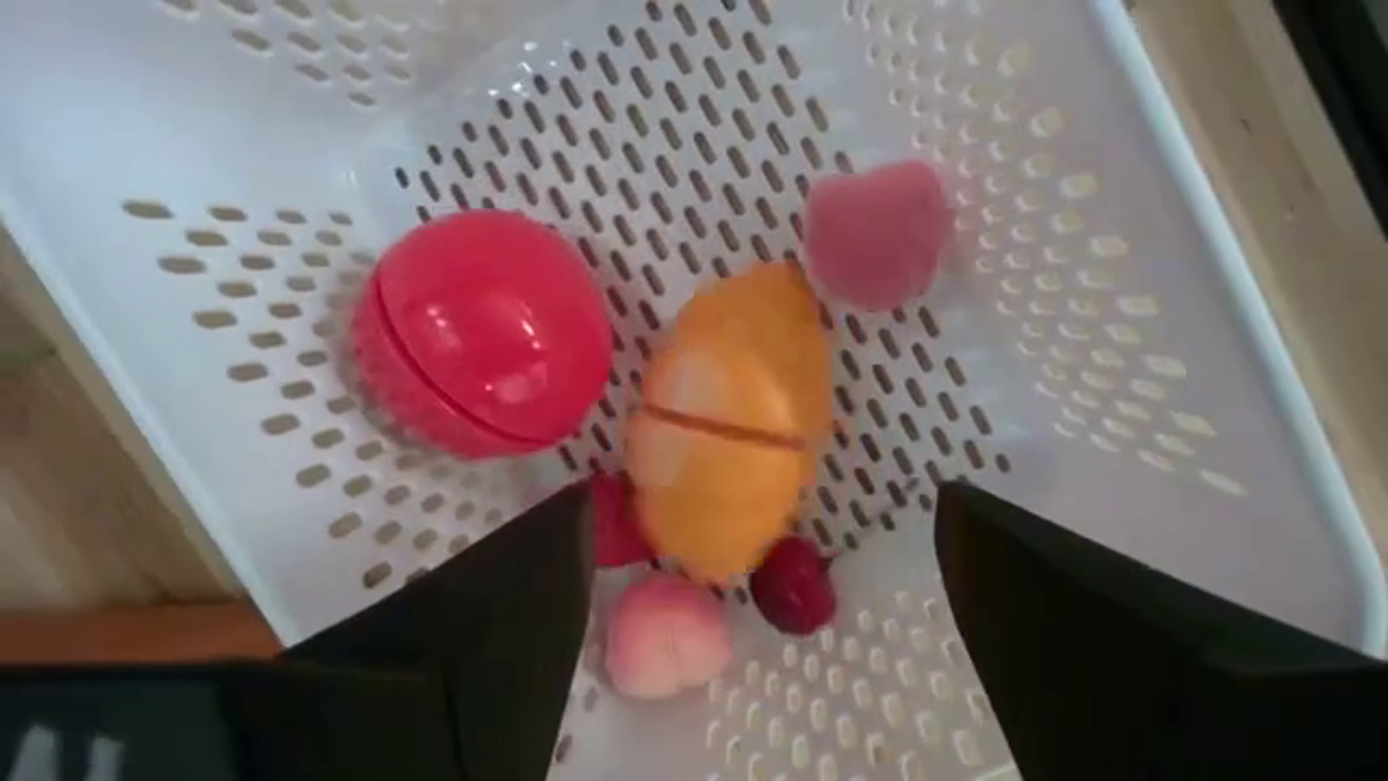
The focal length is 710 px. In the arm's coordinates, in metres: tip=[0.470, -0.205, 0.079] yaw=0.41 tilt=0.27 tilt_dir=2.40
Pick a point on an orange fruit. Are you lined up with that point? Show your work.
Orange fruit: at (731, 424)
Where the gripper would land: (781, 457)
Offset right in the picture ≈ -0.010 m
Offset up in the picture ≈ 0.007 m
Picture right, in the arm's axes = (cos(yaw), sin(yaw)) = (cos(0.41), sin(0.41)) = (0.917, 0.399)
Picture up, in the arm's axes = (-sin(yaw), cos(yaw)) = (-0.399, 0.917)
Move = offset right × picture right + offset up × picture up = -0.010 × (0.917, 0.399) + 0.007 × (-0.399, 0.917) = (-0.012, 0.002) m
New position = tip + move = (0.470, -0.205) + (-0.012, 0.002) = (0.458, -0.203) m
Length of the move = √((-0.012)² + 0.002²) = 0.012 m
Lined up (within 0.02 m)? 0.012 < 0.02, so yes
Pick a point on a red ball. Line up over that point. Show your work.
Red ball: at (473, 333)
Where the gripper would land: (781, 457)
Offset right in the picture ≈ -0.057 m
Offset up in the picture ≈ 0.026 m
Picture right, in the arm's axes = (cos(yaw), sin(yaw)) = (cos(0.41), sin(0.41)) = (0.917, 0.399)
Picture up, in the arm's axes = (-sin(yaw), cos(yaw)) = (-0.399, 0.917)
Move = offset right × picture right + offset up × picture up = -0.057 × (0.917, 0.399) + 0.026 × (-0.399, 0.917) = (-0.063, 0.001) m
New position = tip + move = (0.470, -0.205) + (-0.063, 0.001) = (0.407, -0.204) m
Length of the move = √((-0.063)² + 0.001²) = 0.063 m
Lined up already (within 0.02 m)? 0.063 ≥ 0.02, so no
